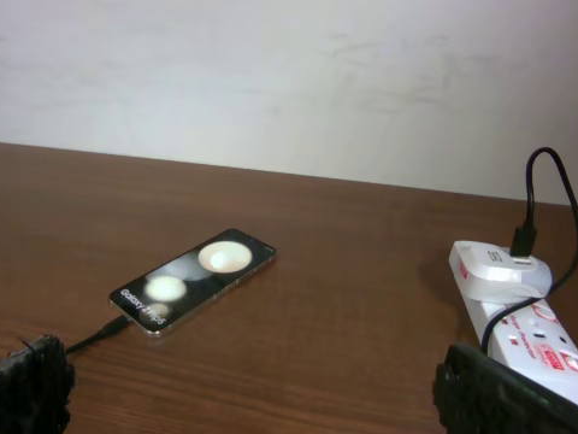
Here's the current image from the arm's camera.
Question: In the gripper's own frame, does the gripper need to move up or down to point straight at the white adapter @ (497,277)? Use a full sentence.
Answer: For pointing at the white adapter @ (497,277), the required vertical shift in the gripper's own frame is down.

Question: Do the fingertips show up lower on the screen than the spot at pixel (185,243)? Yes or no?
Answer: Yes.

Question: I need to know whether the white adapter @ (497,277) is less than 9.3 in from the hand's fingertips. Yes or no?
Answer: no

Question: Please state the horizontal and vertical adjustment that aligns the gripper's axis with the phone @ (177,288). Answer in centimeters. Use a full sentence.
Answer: The alignment correction needed for the phone @ (177,288) in the tool frame is 8 cm left and 14 cm down.

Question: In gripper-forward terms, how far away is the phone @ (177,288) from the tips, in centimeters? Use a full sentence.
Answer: To be level with the phone @ (177,288), the gripper must still advance 23 cm.

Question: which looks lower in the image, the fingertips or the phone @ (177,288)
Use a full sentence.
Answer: The fingertips are lower in the image.

